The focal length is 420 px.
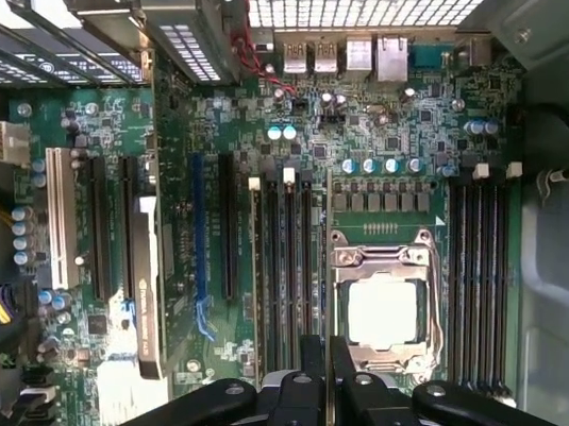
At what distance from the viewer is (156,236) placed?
0.197 metres

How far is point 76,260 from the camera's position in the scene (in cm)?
25.6

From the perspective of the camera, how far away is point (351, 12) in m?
0.202

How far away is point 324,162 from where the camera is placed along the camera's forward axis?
26.3 centimetres

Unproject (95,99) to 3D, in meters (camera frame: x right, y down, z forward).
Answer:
(-0.118, -0.071, 0.263)

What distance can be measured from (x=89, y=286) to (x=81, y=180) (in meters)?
0.068

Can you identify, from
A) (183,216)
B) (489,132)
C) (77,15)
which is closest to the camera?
(77,15)

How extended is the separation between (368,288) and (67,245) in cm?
18.6

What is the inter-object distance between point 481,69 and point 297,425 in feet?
0.792

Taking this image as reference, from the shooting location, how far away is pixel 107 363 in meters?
0.264

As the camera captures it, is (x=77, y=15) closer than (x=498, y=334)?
Yes

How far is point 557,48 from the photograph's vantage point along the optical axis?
7.21 inches

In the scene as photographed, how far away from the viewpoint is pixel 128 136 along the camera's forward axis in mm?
264

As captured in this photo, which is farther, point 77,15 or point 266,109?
point 266,109

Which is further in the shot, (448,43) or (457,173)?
(457,173)

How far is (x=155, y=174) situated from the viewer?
0.633 ft

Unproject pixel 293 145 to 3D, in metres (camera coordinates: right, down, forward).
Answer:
(0.005, -0.042, 0.263)

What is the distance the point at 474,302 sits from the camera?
0.870 feet

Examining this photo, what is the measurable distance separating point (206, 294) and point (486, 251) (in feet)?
0.591

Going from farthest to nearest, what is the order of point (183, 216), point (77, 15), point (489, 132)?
point (489, 132), point (183, 216), point (77, 15)

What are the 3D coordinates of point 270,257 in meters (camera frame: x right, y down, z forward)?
(-0.008, 0.028, 0.262)

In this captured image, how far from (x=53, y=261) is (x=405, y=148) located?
0.227 meters
